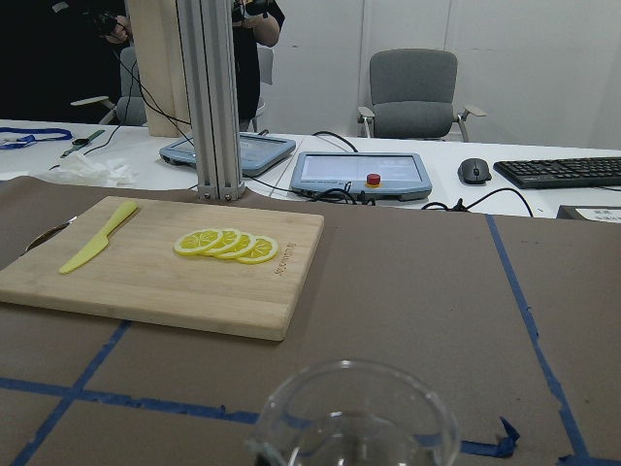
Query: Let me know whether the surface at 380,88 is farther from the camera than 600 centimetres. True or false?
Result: false
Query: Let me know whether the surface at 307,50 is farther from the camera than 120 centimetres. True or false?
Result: true
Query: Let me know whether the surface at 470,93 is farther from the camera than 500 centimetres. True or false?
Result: false
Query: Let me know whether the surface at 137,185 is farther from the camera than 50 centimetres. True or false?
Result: true
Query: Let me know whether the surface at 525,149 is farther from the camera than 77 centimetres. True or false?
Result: true
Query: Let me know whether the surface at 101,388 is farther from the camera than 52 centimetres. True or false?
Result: false
